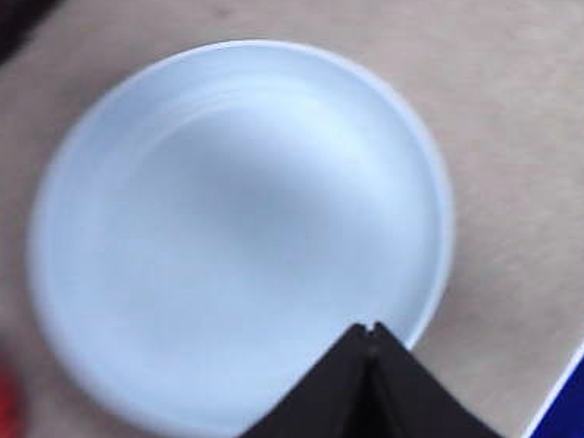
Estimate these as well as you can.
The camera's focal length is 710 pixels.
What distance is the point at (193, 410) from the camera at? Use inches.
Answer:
Looks like 13.1 in.
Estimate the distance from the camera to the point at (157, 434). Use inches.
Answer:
13.5 in, roughly.
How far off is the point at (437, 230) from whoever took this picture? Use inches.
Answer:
Maybe 13.3 in.
